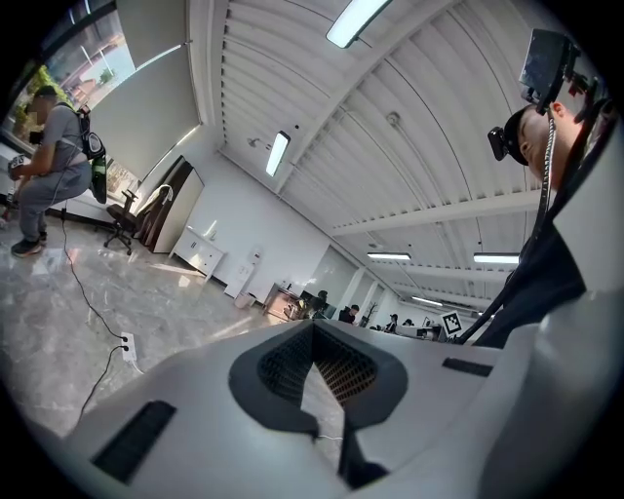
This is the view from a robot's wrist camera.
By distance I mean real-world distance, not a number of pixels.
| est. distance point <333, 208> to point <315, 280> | 7.6 feet |
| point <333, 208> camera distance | 11.5 feet |
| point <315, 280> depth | 15.1 feet |
